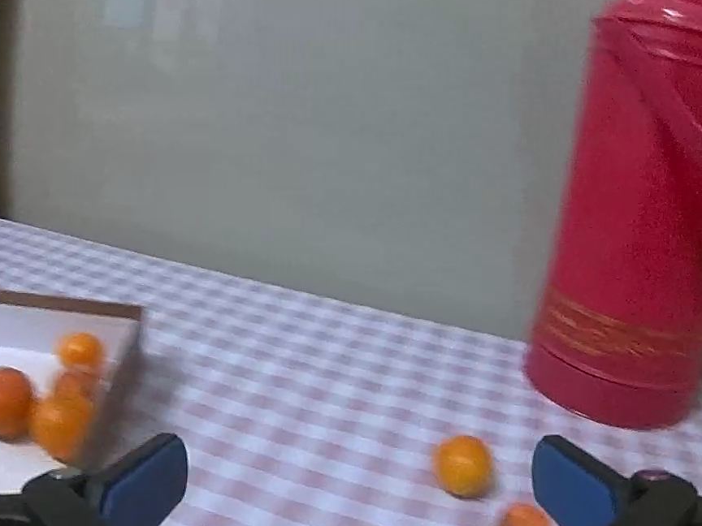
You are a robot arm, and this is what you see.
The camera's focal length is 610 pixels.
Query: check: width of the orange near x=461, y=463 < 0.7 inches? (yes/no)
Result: no
